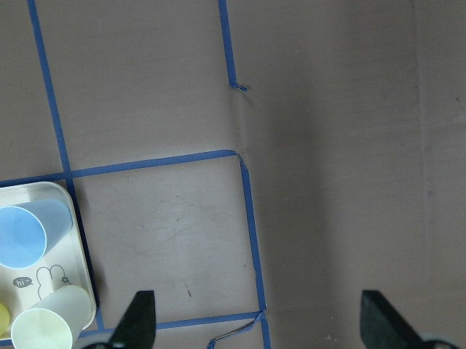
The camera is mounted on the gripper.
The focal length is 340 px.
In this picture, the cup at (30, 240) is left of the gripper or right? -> left
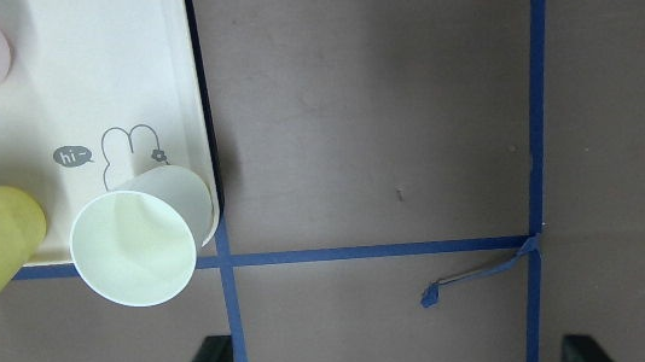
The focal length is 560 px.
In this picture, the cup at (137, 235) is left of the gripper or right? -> left
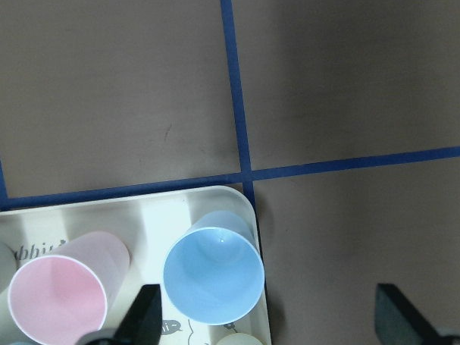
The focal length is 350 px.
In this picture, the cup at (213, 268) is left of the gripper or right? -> left
